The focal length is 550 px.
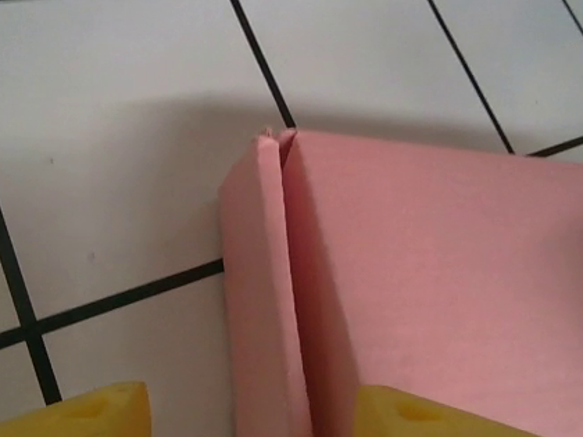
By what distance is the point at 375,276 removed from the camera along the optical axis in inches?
5.00

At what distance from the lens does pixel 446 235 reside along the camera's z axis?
0.460ft

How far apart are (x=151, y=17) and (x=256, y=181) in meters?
0.088

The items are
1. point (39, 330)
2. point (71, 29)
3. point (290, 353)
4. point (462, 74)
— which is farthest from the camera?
point (462, 74)

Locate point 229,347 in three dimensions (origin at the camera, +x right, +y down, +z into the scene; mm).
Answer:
(-18, 37, 155)

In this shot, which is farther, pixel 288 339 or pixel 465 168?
pixel 465 168

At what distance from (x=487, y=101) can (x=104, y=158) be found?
169 mm

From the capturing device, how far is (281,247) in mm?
122

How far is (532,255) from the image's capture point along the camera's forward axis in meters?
0.149

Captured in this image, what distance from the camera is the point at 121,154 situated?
0.160 m

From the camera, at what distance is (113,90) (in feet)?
0.542

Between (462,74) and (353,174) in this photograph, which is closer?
(353,174)

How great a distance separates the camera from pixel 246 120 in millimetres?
185

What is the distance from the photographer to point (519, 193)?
0.157 meters

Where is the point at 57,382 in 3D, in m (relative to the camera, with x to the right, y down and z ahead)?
(-0.058, 0.041, 0.132)

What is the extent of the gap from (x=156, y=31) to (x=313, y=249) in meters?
0.101

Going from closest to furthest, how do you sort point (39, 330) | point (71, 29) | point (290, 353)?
1. point (290, 353)
2. point (39, 330)
3. point (71, 29)

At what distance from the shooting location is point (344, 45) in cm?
21.8

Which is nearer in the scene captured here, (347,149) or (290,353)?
(290,353)

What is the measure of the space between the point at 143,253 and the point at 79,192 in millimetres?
25

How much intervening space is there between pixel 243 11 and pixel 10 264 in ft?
0.401

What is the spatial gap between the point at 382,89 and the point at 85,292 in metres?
0.138

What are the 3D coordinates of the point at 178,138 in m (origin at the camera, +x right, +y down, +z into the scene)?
(-0.036, -0.025, 0.170)
